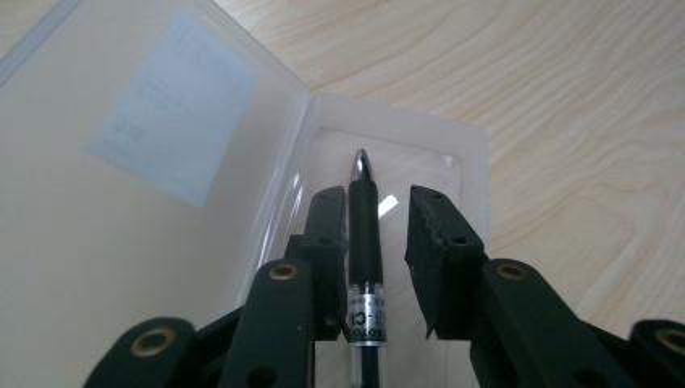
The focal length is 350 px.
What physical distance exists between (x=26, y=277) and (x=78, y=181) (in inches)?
0.85

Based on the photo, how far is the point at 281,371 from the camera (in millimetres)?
49

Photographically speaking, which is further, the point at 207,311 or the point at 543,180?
the point at 543,180

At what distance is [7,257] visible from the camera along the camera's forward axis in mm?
67

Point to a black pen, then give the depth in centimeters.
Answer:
(364, 235), 10.1 centimeters

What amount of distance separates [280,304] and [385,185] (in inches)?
3.64

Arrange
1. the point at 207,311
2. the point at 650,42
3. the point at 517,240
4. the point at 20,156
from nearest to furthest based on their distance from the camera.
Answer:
the point at 20,156, the point at 207,311, the point at 517,240, the point at 650,42

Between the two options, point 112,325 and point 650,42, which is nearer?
point 112,325

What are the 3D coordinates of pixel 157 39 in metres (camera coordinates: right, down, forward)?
(-0.052, -0.044, 0.099)

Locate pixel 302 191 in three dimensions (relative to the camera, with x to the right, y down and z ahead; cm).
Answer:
(-1.6, -0.1, 14.1)

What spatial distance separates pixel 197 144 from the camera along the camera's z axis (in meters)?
0.102

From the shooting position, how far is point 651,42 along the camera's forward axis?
0.215m

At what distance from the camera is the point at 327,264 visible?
0.248ft

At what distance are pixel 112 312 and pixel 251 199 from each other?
0.159 ft

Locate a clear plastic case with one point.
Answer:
(459, 149)

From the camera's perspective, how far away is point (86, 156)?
80 mm

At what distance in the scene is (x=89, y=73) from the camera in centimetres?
8.4

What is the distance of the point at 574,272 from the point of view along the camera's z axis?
0.138 meters
